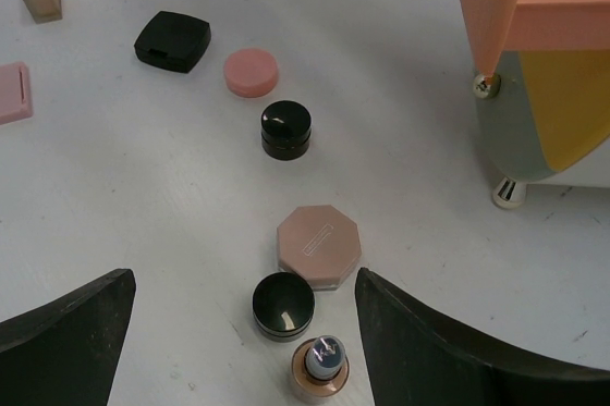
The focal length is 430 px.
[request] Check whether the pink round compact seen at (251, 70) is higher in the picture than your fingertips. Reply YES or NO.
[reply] YES
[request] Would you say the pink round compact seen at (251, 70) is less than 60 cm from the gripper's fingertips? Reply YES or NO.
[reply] YES
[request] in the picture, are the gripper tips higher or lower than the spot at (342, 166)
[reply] lower
